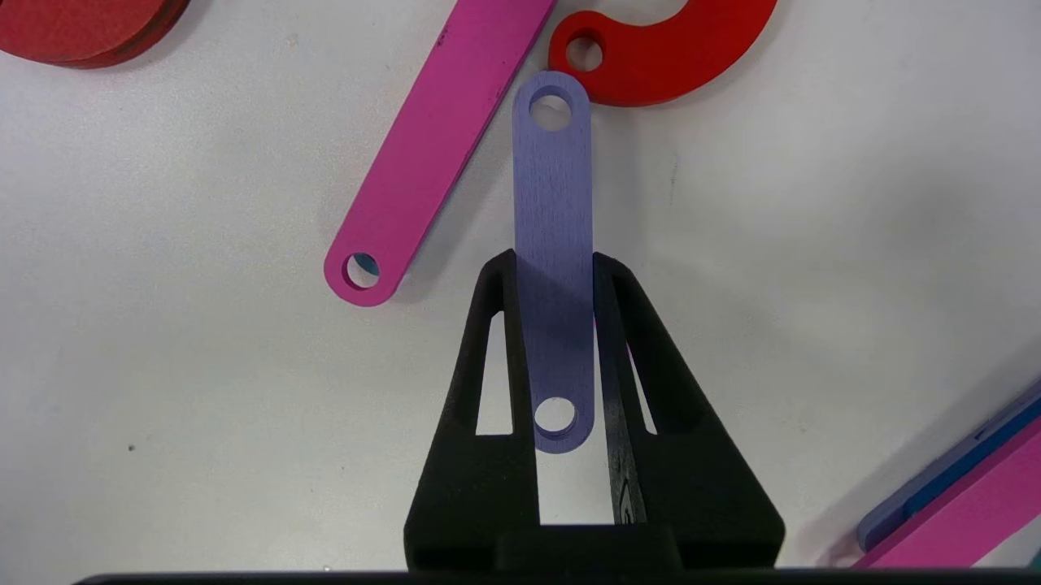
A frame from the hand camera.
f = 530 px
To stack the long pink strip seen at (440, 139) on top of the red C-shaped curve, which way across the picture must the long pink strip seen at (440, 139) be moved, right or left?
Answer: Right
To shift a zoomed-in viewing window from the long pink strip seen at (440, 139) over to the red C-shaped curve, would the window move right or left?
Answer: Right
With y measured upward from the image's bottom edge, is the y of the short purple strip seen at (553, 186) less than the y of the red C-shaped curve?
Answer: Yes
